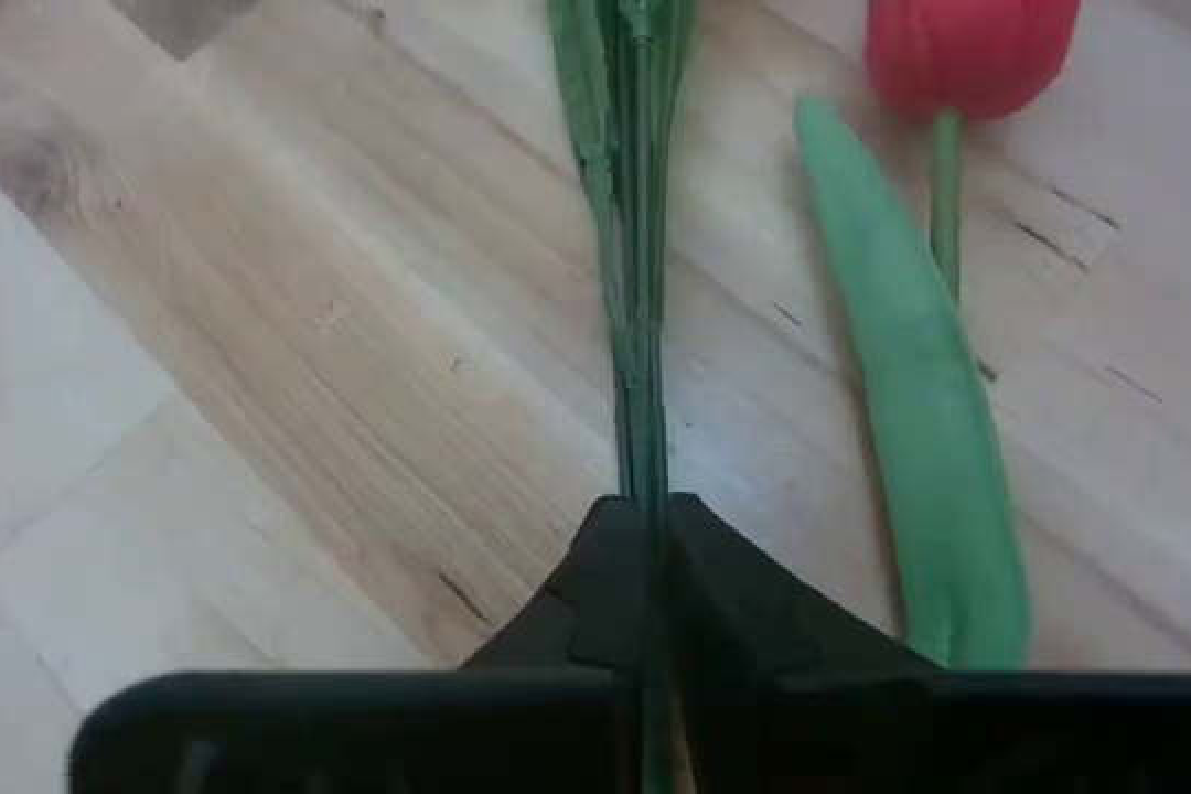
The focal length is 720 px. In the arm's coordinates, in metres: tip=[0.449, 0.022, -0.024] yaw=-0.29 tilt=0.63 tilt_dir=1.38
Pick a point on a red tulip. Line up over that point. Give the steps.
Red tulip: at (971, 51)
Where the gripper would land: (651, 522)
Gap right in the image: about 0.044 m
Gap up in the image: about 0.060 m
Image right, in the arm's axes = (cos(yaw), sin(yaw)) = (cos(-0.29), sin(-0.29)) = (0.958, -0.286)
Image up, in the arm's axes = (-sin(yaw), cos(yaw)) = (0.286, 0.958)
Move = gap right * image right + gap up * image up = 0.044 * (0.958, -0.286) + 0.060 * (0.286, 0.958) = (0.059, 0.045) m
Target = tip + move = (0.449, 0.022) + (0.059, 0.045) = (0.508, 0.067) m
Distance to move = sqrt(0.059^2 + 0.045^2) = 0.074 m
Lined up to begin with (within 0.02 m)? 0.074 >= 0.02, so no
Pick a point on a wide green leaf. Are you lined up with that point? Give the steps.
Wide green leaf: at (923, 398)
Where the gripper would land: (651, 522)
Gap right in the image: about 0.035 m
Gap up in the image: about 0.013 m
Image right, in the arm's axes = (cos(yaw), sin(yaw)) = (cos(-0.29), sin(-0.29)) = (0.958, -0.286)
Image up, in the arm's axes = (-sin(yaw), cos(yaw)) = (0.286, 0.958)
Move = gap right * image right + gap up * image up = 0.035 * (0.958, -0.286) + 0.013 * (0.286, 0.958) = (0.037, 0.002) m
Target = tip + move = (0.449, 0.022) + (0.037, 0.002) = (0.486, 0.024) m
Distance to move = sqrt(0.037^2 + 0.002^2) = 0.037 m
Lined up (within 0.02 m)? 0.037 >= 0.02, so no
